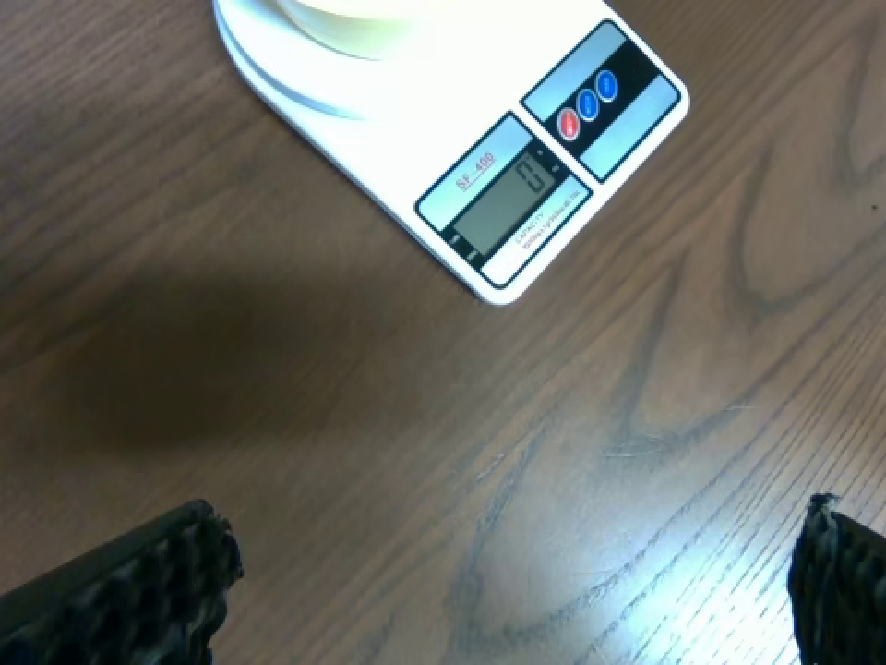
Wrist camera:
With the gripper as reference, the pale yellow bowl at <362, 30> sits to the left.
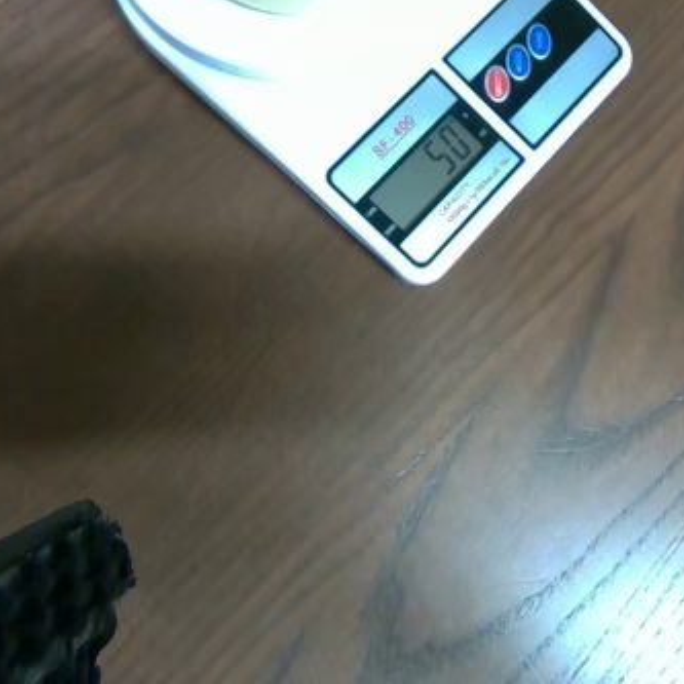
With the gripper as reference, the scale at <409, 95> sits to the left.
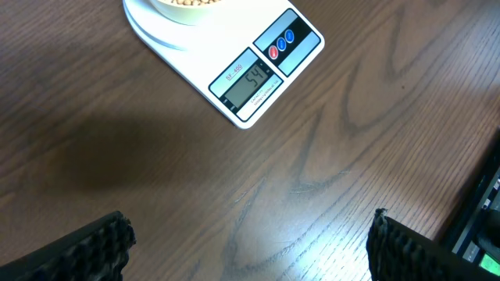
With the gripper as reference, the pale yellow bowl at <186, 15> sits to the left.
